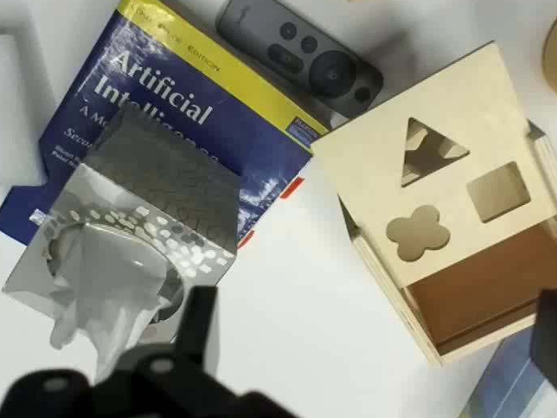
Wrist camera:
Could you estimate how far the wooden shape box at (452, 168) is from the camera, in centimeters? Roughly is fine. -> The wooden shape box at (452, 168) has a depth from the camera of 40 centimeters.
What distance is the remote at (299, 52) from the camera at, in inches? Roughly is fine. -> The z-distance from the camera to the remote at (299, 52) is 19 inches.
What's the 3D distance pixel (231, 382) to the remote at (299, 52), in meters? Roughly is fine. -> distance from pixel (231, 382) to the remote at (299, 52) is roughly 0.36 meters
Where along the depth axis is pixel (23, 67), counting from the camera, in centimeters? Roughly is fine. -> The distance between the lens and pixel (23, 67) is 48 centimeters.
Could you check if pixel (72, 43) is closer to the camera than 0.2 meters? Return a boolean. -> False
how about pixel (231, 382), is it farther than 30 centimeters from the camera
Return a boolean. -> True
